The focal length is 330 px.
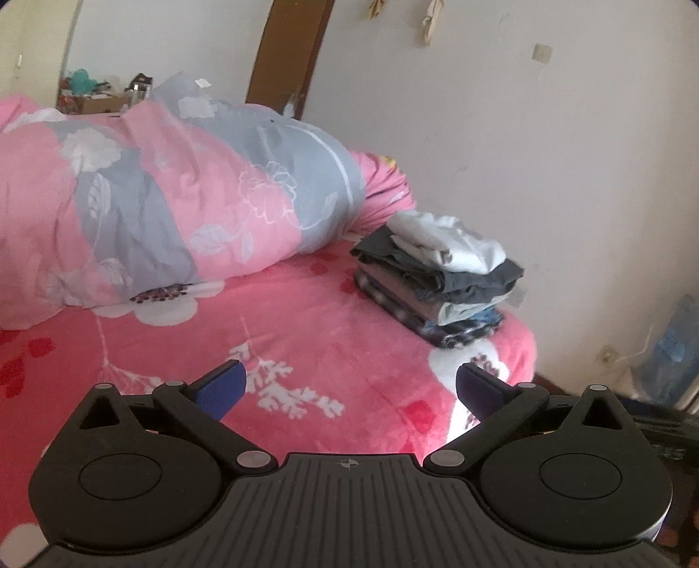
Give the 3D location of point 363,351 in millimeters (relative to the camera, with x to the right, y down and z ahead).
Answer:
(18, 91, 479)

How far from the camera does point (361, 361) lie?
1.504ft

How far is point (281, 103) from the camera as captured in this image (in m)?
2.055

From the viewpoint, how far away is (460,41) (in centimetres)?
116.1

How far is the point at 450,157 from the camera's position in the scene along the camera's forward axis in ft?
4.526

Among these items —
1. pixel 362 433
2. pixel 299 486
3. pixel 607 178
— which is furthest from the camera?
pixel 607 178

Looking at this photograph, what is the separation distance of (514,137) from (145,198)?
4.431ft

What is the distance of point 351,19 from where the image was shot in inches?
59.30

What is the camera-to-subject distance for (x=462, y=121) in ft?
4.222

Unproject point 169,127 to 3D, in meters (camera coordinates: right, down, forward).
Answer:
(-0.339, -0.303, 0.490)

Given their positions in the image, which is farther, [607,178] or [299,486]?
[607,178]

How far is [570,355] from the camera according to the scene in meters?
1.184

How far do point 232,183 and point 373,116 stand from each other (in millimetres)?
1399

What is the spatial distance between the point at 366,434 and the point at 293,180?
42.2 centimetres

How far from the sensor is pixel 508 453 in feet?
0.198

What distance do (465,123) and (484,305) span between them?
1093mm

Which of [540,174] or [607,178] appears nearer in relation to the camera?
[607,178]

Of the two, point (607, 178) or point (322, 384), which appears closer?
point (322, 384)

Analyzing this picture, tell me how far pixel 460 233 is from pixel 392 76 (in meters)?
1.347

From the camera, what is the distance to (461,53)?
3.875ft

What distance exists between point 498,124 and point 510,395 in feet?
4.739

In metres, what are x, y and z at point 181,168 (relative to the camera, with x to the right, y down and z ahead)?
(-0.259, -0.185, 0.430)

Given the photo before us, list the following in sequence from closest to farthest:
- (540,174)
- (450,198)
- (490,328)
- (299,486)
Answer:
(299,486) → (490,328) → (540,174) → (450,198)
